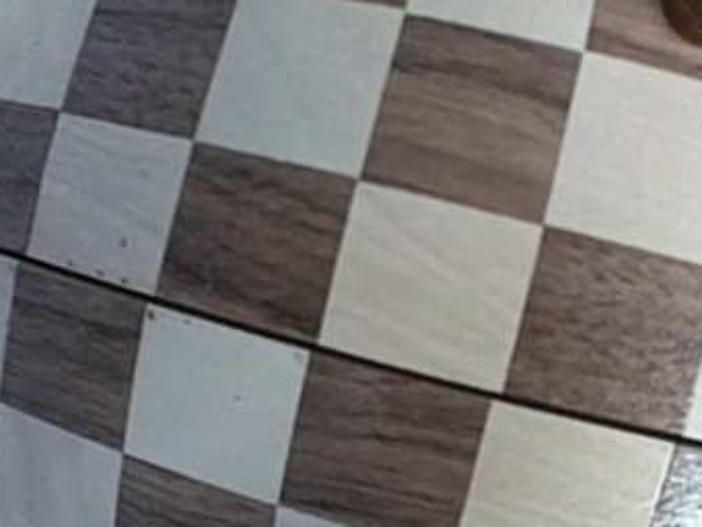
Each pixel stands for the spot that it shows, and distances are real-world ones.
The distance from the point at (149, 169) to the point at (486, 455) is 7.6 cm.
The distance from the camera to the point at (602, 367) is 10.3 cm.
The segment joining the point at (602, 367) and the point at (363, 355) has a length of 3.8 cm.
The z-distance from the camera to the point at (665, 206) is 10.2 cm.
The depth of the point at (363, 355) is 11.1 cm.
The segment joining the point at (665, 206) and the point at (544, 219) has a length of 2.0 cm.
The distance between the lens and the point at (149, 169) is 12.0 cm.
